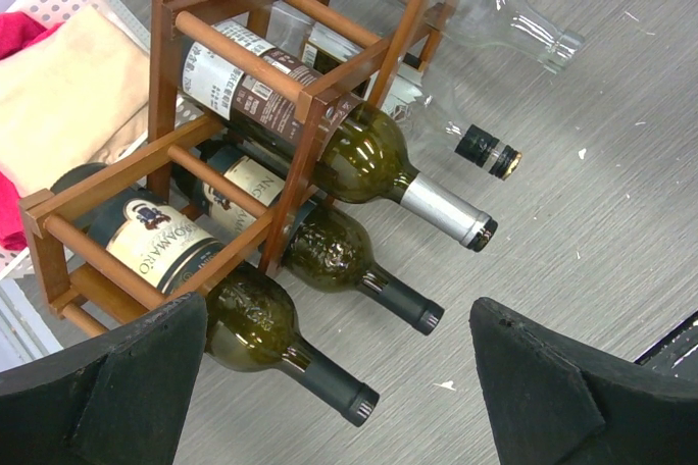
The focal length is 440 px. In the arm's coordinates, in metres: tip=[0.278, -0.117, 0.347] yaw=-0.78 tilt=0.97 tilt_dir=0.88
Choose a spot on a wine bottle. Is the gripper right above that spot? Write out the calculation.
Wine bottle: pixel (327, 257)
Where the gripper would land: (378, 293)
Error right in the picture ≈ -0.042 m
Error up in the picture ≈ 0.030 m
Picture right, in the arm's axes = (cos(yaw), sin(yaw)) = (cos(-0.78), sin(-0.78)) = (0.711, -0.703)
Picture up, in the arm's axes = (-sin(yaw), cos(yaw)) = (0.703, 0.711)
Move = error right × picture right + error up × picture up = -0.042 × (0.711, -0.703) + 0.030 × (0.703, 0.711) = (-0.009, 0.051) m
Target = tip + move = (0.278, -0.117) + (-0.009, 0.051) = (0.269, -0.066) m
Length of the move = √((-0.009)² + 0.051²) = 0.052 m
Lined up (within 0.02 m)? 0.052 ≥ 0.02, so no
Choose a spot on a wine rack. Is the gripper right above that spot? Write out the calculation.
Wine rack: pixel (71, 288)
Where the gripper would land: (378, 293)
Error right in the picture ≈ -0.243 m
Error up in the picture ≈ 0.005 m
Picture right, in the arm's axes = (cos(yaw), sin(yaw)) = (cos(-0.78), sin(-0.78)) = (0.711, -0.703)
Picture up, in the arm's axes = (-sin(yaw), cos(yaw)) = (0.703, 0.711)
Move = error right × picture right + error up × picture up = -0.243 × (0.711, -0.703) + 0.005 × (0.703, 0.711) = (-0.169, 0.174) m
Target = tip + move = (0.278, -0.117) + (-0.169, 0.174) = (0.109, 0.057) m
Length of the move = √((-0.169)² + 0.174²) = 0.243 m
Lined up (within 0.02 m)? 0.243 ≥ 0.02, so no
